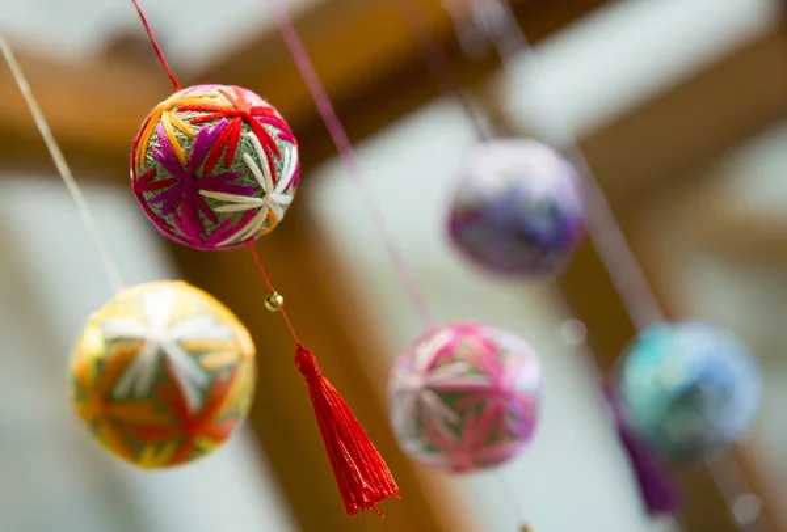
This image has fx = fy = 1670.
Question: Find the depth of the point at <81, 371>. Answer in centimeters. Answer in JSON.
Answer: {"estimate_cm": 40.0}

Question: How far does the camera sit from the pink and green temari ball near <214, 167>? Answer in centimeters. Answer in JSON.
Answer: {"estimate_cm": 37.9}

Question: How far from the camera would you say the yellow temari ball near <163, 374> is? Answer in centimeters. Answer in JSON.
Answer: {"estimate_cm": 39.2}

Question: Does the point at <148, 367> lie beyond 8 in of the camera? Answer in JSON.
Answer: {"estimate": true}

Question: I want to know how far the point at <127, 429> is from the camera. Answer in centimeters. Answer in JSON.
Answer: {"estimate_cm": 39.5}

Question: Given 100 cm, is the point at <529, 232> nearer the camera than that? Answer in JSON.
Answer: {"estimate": true}

